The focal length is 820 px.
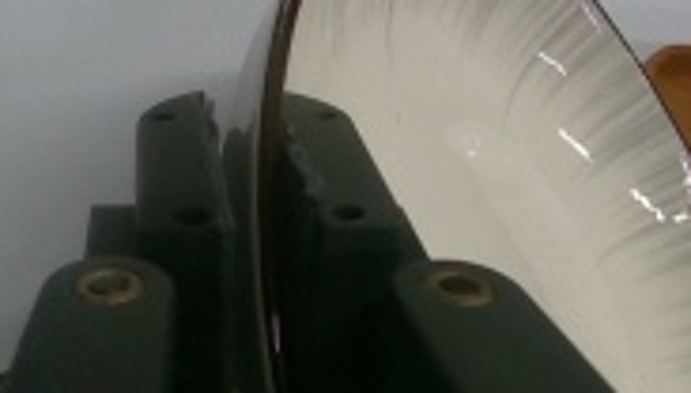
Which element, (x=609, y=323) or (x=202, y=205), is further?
(x=609, y=323)

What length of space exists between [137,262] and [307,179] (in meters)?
0.02

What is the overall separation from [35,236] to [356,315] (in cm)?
7.8

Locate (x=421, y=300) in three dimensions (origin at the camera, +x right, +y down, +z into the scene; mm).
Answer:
(7, 10, 79)

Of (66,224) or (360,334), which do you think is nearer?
(360,334)

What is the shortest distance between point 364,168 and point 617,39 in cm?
13.6

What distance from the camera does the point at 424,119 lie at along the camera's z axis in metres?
0.20

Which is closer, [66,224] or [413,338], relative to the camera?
[413,338]

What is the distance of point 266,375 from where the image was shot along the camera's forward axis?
8.6 centimetres

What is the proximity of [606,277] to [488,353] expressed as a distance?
14.7cm

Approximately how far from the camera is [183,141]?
104mm

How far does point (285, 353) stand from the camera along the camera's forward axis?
0.09 meters

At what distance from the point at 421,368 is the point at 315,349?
0.02m

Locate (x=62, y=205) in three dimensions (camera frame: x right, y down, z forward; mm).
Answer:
(-52, 2, 146)

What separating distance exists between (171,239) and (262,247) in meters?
0.01

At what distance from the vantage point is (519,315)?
0.08m

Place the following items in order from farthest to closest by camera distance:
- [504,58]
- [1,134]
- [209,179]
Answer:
[504,58]
[1,134]
[209,179]

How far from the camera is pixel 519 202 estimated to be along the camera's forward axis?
0.21m

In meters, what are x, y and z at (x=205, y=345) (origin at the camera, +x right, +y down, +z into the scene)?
(-0.015, 0.016, 0.086)

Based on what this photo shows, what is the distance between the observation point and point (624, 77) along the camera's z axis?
0.705 ft

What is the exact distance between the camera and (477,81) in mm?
205

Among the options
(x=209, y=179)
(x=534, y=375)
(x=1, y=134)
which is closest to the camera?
(x=534, y=375)

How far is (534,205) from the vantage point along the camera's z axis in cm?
21.0
